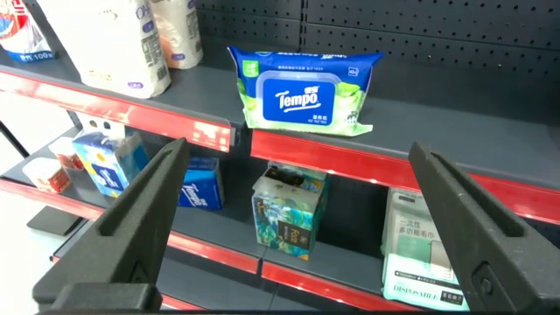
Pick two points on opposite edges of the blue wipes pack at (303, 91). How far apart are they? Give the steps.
True size ≈ 17.2 cm
Edge pixels: (239, 88), (364, 95)
Apparent size = √((364 - 239)² + (95 - 88)²) = 125 px
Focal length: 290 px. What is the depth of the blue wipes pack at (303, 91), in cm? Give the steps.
Depth = focal length · true size / apparent size = 290 · 17.2 / 125 = 39.9 cm
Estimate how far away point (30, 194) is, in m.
0.931
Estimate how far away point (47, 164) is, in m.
0.890
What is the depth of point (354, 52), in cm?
59.4
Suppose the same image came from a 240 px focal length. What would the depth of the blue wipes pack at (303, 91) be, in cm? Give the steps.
Depth = focal length · true size / apparent size = 240 · 17.2 / 125 = 33.0 cm
